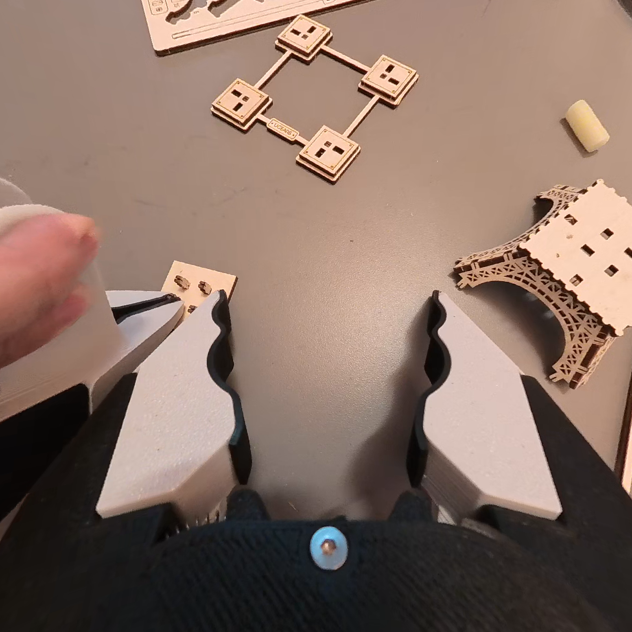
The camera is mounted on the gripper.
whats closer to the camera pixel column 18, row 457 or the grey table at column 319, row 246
pixel column 18, row 457
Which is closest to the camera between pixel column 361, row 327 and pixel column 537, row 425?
pixel column 537, row 425
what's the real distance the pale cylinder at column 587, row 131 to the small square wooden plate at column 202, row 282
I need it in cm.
20.6
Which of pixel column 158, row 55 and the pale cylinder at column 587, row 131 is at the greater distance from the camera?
pixel column 158, row 55
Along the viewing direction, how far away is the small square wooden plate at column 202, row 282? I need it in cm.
15.7
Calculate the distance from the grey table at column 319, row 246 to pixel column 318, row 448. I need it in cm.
9.3
